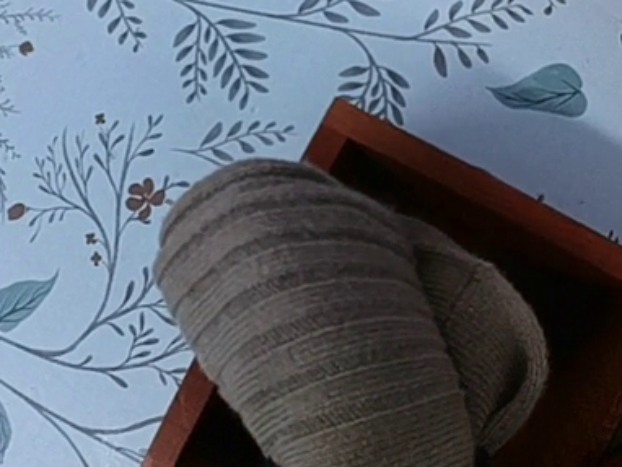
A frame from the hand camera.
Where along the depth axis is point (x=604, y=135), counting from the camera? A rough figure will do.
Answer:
16 centimetres.
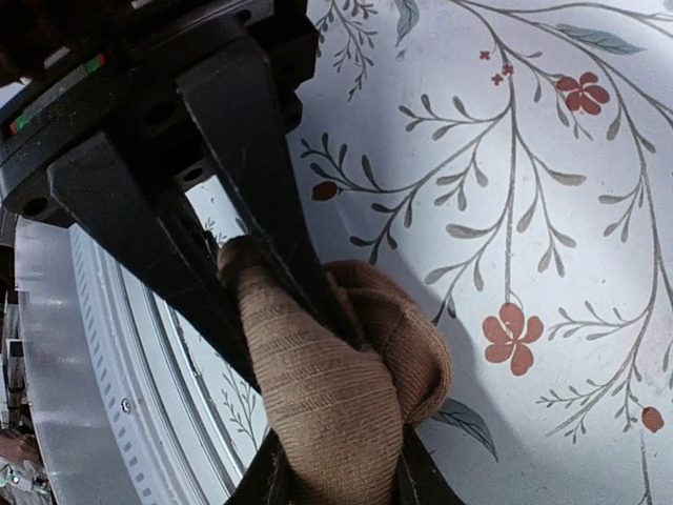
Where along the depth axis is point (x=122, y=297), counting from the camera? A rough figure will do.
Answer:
20 centimetres.
